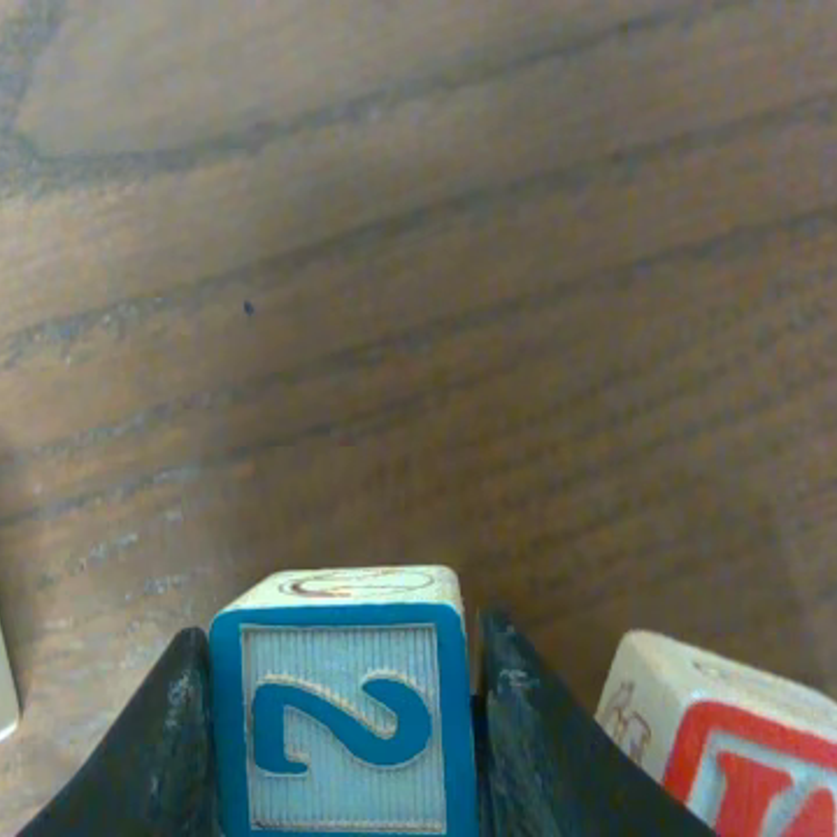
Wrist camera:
Laterally, the red-edged block at (782,768) lies away from the gripper tips by 5.0 cm right.
